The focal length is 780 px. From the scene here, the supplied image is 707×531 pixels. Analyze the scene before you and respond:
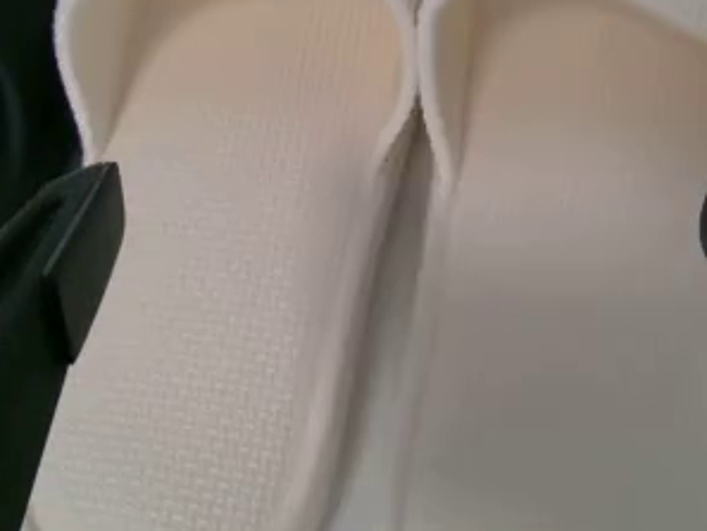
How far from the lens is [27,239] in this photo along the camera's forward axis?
0.338 feet

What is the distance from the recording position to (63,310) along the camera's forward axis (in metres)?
0.101

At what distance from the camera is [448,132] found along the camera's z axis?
0.204 m

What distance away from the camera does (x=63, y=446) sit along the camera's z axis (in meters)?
0.190

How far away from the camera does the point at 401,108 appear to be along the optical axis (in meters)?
0.210

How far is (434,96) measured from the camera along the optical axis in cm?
20.0

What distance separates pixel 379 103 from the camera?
21.8 cm
